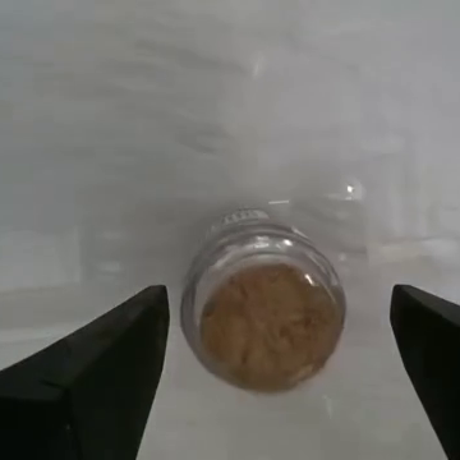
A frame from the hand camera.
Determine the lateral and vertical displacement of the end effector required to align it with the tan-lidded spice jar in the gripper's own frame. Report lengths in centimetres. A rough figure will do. Before approaching the tan-lidded spice jar, the arm must first move 1 cm to the left and 1 cm up.
